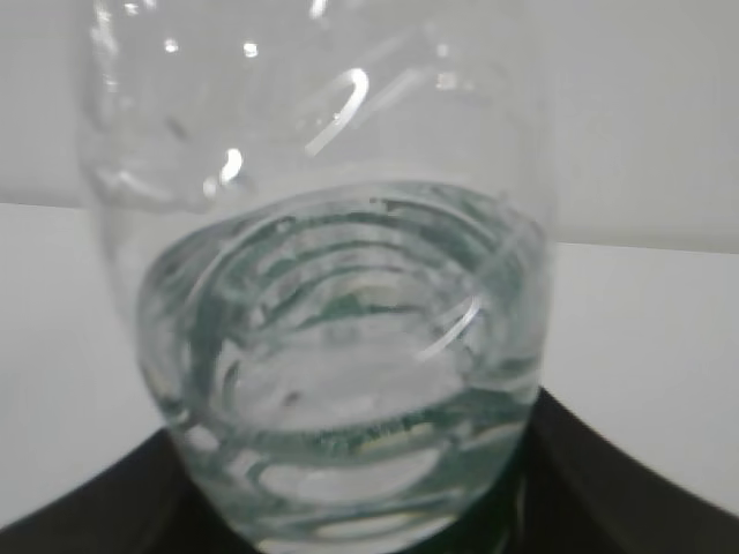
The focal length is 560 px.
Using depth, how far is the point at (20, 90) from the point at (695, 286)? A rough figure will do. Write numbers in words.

Fifty-five centimetres

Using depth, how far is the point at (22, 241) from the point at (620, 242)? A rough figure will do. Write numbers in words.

Fifty-one centimetres

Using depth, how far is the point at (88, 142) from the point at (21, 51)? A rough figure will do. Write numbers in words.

Nine centimetres

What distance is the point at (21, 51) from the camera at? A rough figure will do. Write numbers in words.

Forty-seven centimetres

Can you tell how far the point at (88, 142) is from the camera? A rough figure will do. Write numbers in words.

Fifty centimetres

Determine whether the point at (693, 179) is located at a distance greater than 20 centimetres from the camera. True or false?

True

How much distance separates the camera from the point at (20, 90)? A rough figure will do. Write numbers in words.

Forty-nine centimetres

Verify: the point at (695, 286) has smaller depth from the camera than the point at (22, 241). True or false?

True

